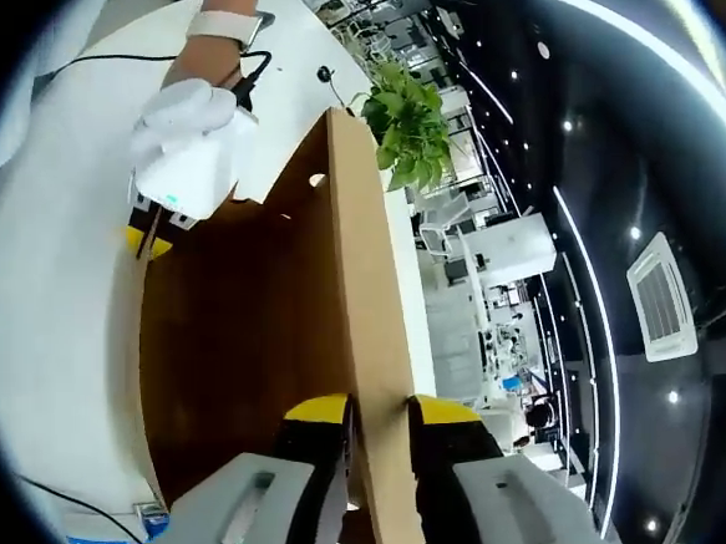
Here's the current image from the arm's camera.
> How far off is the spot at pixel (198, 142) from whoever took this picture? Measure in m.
Roughly 0.12m
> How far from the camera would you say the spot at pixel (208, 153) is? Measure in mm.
Roughly 125mm
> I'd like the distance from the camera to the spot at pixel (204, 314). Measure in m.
Roughly 0.25m
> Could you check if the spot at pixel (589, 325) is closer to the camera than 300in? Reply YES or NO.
YES
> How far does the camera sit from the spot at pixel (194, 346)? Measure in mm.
Roughly 226mm
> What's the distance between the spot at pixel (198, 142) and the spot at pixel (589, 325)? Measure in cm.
Roughly 562cm
